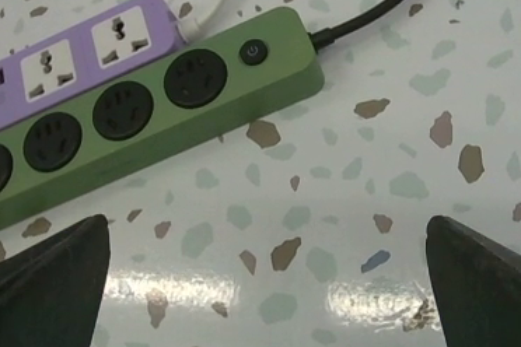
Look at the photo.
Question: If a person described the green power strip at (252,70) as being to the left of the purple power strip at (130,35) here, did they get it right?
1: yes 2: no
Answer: 2

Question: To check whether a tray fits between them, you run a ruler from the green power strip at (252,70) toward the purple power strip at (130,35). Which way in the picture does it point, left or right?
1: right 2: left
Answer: 2

